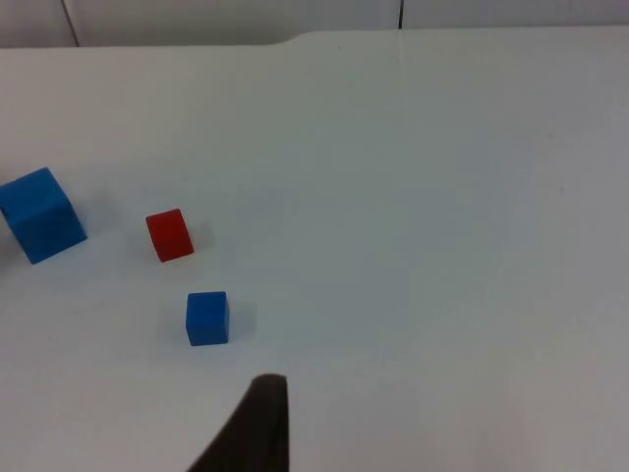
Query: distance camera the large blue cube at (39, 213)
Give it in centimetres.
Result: 47.6 cm
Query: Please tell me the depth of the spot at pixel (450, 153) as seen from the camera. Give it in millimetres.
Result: 583 mm
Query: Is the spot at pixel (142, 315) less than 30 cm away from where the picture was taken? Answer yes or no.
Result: no
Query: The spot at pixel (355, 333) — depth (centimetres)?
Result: 45.3 cm
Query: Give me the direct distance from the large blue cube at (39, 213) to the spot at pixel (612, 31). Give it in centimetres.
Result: 66.2 cm
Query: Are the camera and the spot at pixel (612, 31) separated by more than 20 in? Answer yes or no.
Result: yes
